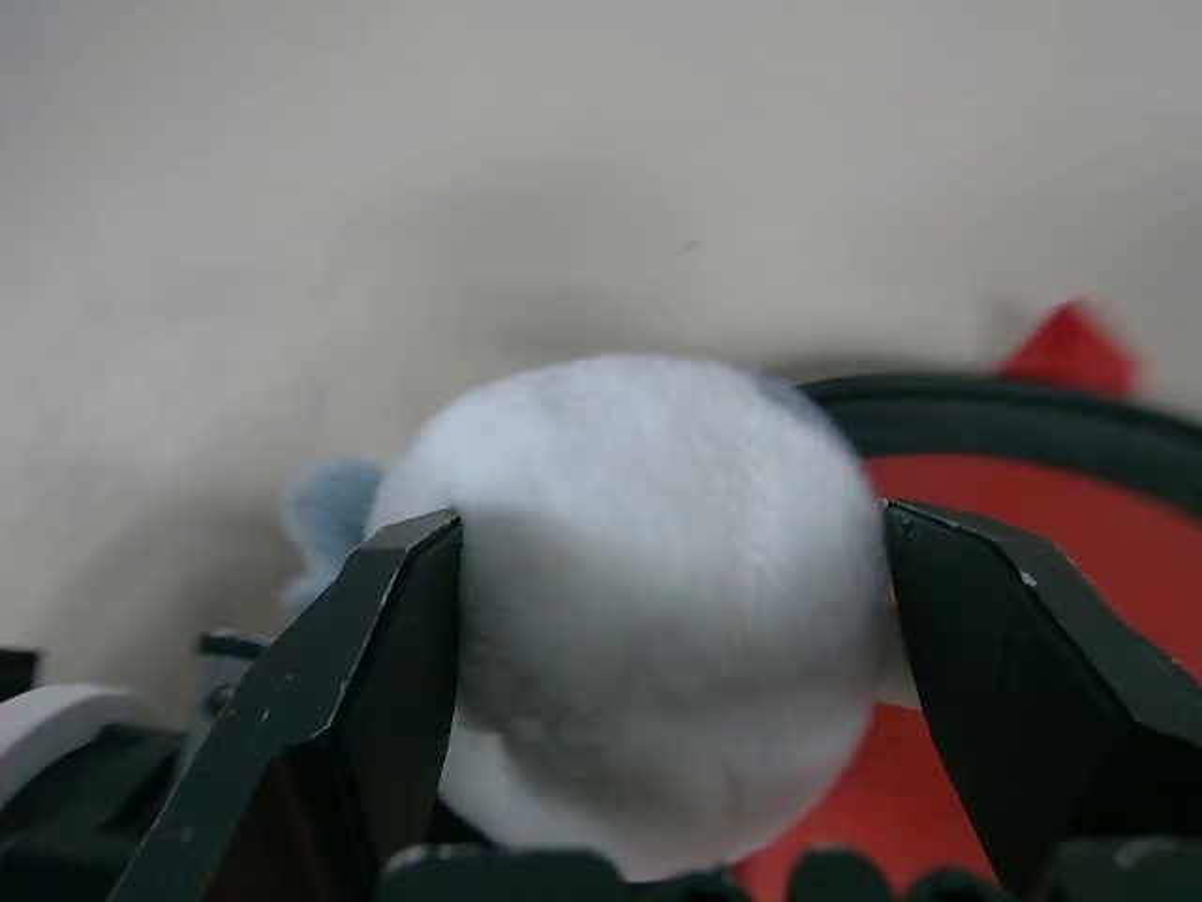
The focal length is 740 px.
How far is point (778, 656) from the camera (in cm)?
8.5
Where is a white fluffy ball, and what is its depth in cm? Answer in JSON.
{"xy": [648, 581], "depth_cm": 8.5}
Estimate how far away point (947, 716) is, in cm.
8.1
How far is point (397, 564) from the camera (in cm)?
7.5
